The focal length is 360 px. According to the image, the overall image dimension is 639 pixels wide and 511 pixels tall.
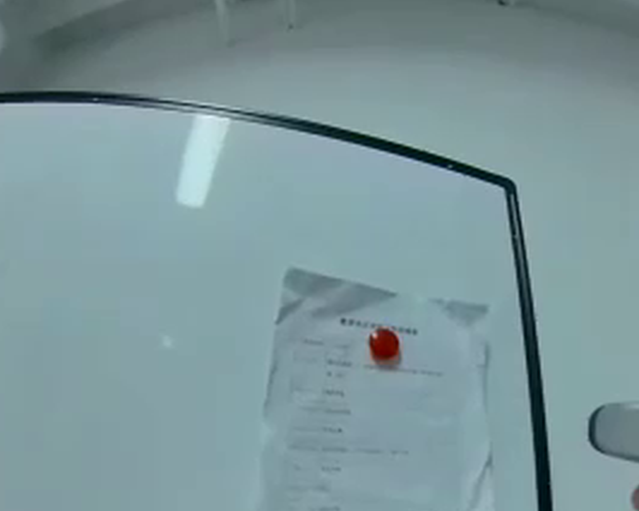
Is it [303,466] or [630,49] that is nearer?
[303,466]

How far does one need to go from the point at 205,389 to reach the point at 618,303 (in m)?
0.935

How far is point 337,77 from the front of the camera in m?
1.323

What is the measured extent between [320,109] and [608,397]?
1210mm

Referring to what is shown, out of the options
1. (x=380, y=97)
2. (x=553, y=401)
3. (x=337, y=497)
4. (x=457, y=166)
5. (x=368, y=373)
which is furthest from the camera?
(x=380, y=97)

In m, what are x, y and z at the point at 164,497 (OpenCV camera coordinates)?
(-0.136, 0.184, 0.255)

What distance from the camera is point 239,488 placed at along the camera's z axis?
0.263 meters

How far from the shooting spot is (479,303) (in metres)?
0.364

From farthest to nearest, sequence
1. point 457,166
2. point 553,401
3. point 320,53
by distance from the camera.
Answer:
point 320,53, point 553,401, point 457,166

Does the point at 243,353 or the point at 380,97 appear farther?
the point at 380,97

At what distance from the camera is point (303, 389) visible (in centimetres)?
30.3

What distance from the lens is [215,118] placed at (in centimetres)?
42.6

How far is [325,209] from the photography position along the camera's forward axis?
0.389 meters

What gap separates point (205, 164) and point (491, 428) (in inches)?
15.72

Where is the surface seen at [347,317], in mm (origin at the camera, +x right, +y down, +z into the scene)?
(25, 58, 338)

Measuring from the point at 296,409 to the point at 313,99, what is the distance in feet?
3.882

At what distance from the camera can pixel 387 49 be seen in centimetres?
138.2

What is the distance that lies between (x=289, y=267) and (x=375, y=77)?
1.160 m

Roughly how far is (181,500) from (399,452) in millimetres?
190

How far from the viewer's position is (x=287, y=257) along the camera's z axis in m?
0.359

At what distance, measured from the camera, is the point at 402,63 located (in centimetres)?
131.8

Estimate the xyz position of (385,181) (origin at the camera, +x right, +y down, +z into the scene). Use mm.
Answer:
(73, -87, 418)
